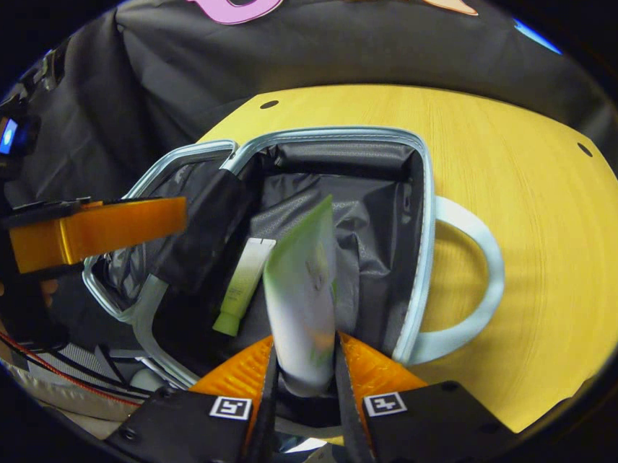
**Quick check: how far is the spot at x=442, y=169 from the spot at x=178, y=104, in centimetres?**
84.3

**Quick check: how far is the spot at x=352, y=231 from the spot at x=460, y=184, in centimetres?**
17.5

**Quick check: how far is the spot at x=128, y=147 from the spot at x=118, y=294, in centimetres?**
64.5

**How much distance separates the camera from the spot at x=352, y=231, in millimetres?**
244

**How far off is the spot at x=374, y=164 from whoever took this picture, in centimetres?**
25.7

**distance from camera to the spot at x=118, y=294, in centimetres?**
22.8

